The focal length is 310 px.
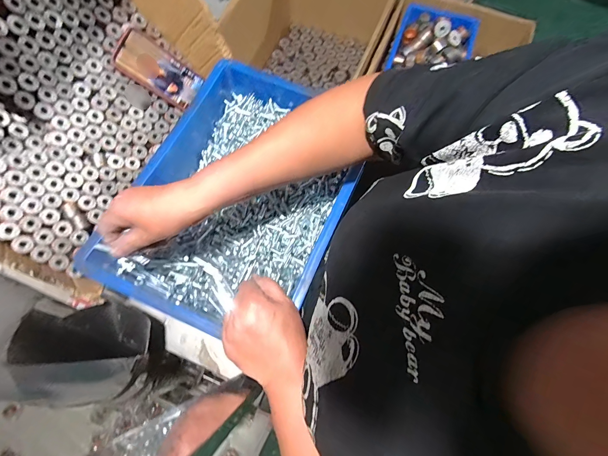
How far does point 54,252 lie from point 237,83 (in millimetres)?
393

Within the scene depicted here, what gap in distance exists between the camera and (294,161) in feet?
1.092

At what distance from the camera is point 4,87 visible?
41.5 centimetres

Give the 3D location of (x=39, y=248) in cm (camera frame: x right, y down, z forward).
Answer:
(-37.6, 2.9, 43.3)

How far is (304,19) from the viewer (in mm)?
991

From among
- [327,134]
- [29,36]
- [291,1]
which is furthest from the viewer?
[291,1]

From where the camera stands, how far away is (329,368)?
0.823 ft

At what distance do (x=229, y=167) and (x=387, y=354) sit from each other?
229 mm

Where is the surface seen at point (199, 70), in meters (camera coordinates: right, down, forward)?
(-0.205, -0.308, 0.598)

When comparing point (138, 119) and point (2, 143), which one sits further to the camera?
point (138, 119)

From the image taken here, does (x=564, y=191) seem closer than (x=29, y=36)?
Yes

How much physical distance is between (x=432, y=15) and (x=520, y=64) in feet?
2.226

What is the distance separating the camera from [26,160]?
1.416ft

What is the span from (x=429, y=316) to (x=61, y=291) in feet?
1.468

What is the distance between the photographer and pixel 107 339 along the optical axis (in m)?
0.476

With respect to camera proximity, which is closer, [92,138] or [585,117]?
[585,117]

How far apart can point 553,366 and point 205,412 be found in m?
0.292

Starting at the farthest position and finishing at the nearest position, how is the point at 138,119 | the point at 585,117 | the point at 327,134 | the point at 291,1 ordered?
the point at 291,1 → the point at 138,119 → the point at 327,134 → the point at 585,117

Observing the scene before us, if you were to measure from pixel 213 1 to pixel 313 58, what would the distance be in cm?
58.7

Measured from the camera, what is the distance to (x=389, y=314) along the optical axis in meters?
0.231

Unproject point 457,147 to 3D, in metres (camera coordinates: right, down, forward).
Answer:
(0.119, -0.062, 0.236)

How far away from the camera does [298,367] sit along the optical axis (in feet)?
1.065

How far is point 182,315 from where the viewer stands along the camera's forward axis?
37.8 cm
